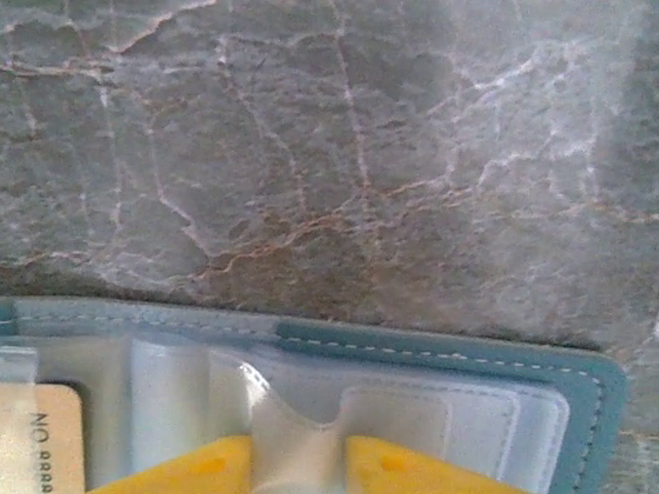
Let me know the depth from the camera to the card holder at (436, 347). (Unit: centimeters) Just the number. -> 9.1
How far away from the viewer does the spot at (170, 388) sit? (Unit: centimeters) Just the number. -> 8.7
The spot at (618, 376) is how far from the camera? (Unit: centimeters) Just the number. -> 9.2
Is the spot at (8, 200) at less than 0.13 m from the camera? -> Yes.
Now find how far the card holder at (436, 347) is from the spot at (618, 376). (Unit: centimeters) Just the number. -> 3.1
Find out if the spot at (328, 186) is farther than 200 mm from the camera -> No.
